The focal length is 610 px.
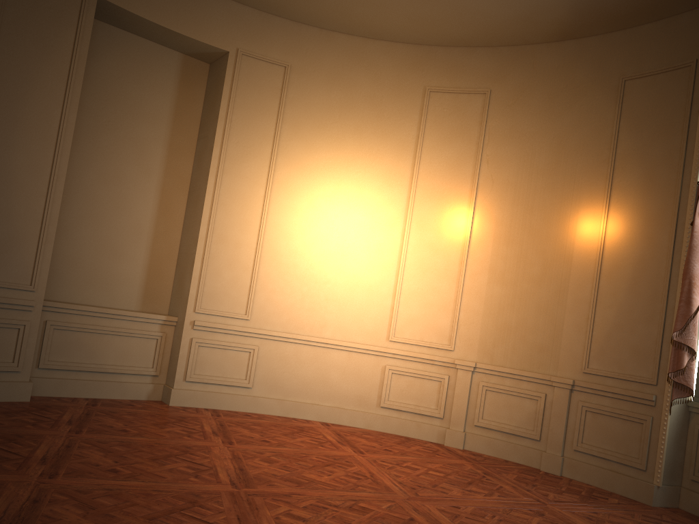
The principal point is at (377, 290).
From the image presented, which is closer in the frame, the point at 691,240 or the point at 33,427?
the point at 33,427

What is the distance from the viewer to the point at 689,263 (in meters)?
4.85

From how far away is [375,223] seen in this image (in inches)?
261

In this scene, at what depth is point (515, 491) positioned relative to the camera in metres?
4.72

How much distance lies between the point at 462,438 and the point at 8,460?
398cm

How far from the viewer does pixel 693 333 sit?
483 centimetres

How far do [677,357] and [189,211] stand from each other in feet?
16.4

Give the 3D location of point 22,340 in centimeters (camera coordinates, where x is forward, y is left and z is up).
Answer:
(527, 309, -44)

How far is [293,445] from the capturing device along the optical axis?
5.18 m

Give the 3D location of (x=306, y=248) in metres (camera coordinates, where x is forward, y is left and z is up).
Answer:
(6.59, 0.77, 0.45)

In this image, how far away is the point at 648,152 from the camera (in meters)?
5.44

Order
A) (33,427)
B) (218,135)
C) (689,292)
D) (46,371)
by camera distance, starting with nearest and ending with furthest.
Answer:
1. (33,427)
2. (689,292)
3. (46,371)
4. (218,135)

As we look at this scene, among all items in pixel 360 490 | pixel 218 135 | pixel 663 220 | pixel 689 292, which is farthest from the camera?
pixel 218 135

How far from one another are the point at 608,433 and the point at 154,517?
390 cm

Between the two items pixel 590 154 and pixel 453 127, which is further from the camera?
pixel 453 127

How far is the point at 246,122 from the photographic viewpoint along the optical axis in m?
6.44

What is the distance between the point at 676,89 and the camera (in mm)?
5321

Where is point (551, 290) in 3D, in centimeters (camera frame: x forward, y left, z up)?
(590, -170, 0)

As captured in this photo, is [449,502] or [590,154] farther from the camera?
[590,154]

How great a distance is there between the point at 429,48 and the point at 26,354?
5.07 meters

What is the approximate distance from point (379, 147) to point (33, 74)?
3.34 metres

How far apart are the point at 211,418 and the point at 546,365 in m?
3.25

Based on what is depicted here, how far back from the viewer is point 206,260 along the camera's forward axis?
6.27 meters
